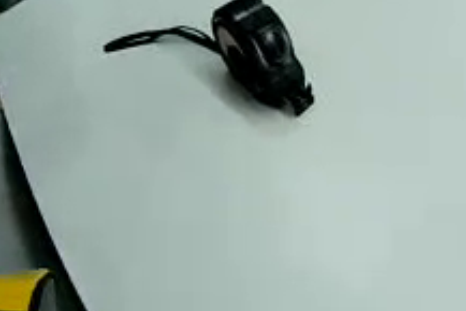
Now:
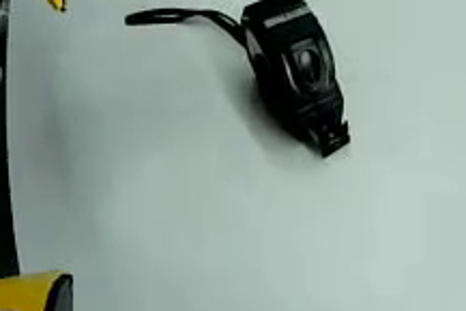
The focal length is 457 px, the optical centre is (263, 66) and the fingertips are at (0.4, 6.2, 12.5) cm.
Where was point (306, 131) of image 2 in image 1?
[279, 99]
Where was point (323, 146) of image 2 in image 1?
[295, 108]
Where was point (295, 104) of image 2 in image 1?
[267, 77]
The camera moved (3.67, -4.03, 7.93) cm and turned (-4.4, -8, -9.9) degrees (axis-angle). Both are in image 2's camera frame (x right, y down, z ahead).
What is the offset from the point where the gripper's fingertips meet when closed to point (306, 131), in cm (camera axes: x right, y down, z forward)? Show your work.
Same point in image 1: (279, 99)
Lens distortion: small
Corrected for the turn = (279, 99) rotated by (4.4, 8, 9.9) degrees = (340, 72)
Disparity in y = 72 - 131 = -59 px
Pixels from centre = 72 - 66 = 6 px
Depth = (focal length × move down - pixels from centre × move ahead) / disparity = (457 × (-4.03) - 6 × 7.93) / (-59) = (-1841.71 - 47.58) / (-59) = -1889.29 / (-59) = 32.0 cm
Right of the camera = (x - centre x) × depth / focal length = (306 - 263) × 32.0 / 457 = 3.0 cm
Down from the camera = (y - centre y) × depth / focal length = (131 - 66) × 32.0 / 457 = 4.6 cm
From the fingertips = (right, down, depth) - fingertips = (3.0, 4.6, 32.0) - (0.4, 6.2, 12.5) = (2.6, -1.6, 19.5) cm
Between the fingers? no
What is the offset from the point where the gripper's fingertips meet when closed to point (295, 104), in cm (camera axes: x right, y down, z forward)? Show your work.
Same point in image 1: (267, 77)
Lens distortion: small
Corrected for the turn = (267, 77) rotated by (4.4, 8, 9.9) degrees = (332, 48)
Disparity in y = 48 - 104 = -56 px
Pixels from centre = 48 - 66 = -18 px
Depth = (focal length × move down - pixels from centre × move ahead) / disparity = (457 × (-4.03) - (-18) × 7.93) / (-56) = (-1841.71 - (-142.74)) / (-56) = -1698.97 / (-56) = 30.3 cm
Right of the camera = (x - centre x) × depth / focal length = (295 - 263) × 30.3 / 457 = 2.1 cm
Down from the camera = (y - centre y) × depth / focal length = (104 - 66) × 30.3 / 457 = 2.5 cm
From the fingertips = (right, down, depth) - fingertips = (2.1, 2.5, 30.3) - (0.4, 6.2, 12.5) = (1.7, -3.7, 17.8) cm
Between the fingers? no
